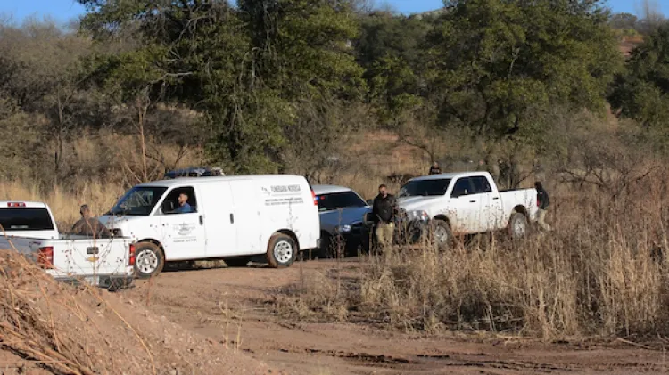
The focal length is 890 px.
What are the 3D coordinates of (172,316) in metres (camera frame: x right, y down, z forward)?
(-2.22, 1.78, 12.28)

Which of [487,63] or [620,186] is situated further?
[487,63]

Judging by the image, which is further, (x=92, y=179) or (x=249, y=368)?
(x=92, y=179)

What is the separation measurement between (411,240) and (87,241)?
6049mm

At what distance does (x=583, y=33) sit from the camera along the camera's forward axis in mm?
35812

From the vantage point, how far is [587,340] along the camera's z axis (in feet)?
32.5

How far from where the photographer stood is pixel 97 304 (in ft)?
24.5

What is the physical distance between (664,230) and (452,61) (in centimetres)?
2383

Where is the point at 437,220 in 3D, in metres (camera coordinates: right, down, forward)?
(2.33, 0.75, 20.22)

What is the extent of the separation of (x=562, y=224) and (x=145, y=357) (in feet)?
27.1

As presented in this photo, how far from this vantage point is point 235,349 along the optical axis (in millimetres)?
7996

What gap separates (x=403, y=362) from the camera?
9328 mm

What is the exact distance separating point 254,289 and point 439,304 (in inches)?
161

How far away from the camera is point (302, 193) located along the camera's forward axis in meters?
18.5

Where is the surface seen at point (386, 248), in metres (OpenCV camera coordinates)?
(0.84, 0.98, 14.44)

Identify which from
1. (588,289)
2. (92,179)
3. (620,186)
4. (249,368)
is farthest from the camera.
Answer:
(92,179)

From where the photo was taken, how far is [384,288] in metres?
12.8

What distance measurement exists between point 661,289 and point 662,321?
64 centimetres

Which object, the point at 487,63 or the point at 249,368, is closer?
the point at 249,368

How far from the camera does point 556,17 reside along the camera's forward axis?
114 feet

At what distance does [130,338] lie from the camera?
7.20 metres

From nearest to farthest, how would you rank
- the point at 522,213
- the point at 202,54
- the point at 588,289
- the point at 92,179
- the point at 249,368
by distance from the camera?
the point at 249,368, the point at 588,289, the point at 522,213, the point at 202,54, the point at 92,179

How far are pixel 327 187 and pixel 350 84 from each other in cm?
1133
